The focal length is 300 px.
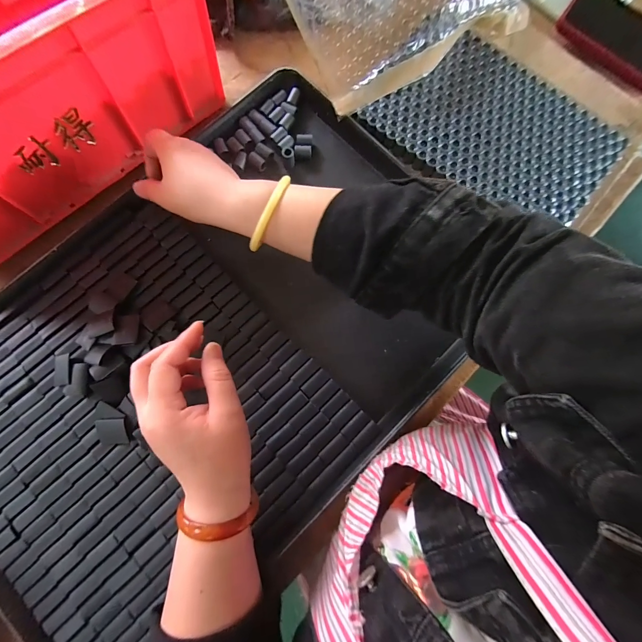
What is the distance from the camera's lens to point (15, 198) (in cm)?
29.4

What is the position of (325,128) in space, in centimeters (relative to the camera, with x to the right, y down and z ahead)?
(0.5, -24.1, 38.4)

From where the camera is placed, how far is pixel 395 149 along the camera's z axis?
14.59 inches

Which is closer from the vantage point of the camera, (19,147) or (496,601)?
(496,601)

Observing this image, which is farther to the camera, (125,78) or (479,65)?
(479,65)

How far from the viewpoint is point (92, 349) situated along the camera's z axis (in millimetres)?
306

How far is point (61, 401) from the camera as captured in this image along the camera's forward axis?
0.302m

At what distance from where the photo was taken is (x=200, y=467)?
205 mm

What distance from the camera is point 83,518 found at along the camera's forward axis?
0.929 feet

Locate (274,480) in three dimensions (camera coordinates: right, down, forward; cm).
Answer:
(-4.7, 16.1, 29.9)

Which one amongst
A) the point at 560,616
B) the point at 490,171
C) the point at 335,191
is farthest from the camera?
the point at 490,171

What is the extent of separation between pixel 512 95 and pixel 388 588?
1.713 feet

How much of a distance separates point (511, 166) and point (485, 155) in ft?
0.110

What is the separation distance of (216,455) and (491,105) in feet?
1.584

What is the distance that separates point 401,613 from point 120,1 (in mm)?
491

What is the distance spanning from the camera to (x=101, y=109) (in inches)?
11.71

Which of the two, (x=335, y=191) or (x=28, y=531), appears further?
(x=28, y=531)

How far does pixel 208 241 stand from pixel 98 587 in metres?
0.355

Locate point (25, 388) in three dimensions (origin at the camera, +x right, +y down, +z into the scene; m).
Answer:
(-0.308, 0.070, 0.304)

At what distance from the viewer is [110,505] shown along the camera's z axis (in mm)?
287

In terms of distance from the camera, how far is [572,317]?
0.520ft

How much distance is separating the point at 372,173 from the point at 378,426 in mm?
296

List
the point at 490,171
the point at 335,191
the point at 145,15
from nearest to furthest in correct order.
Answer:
the point at 335,191, the point at 145,15, the point at 490,171
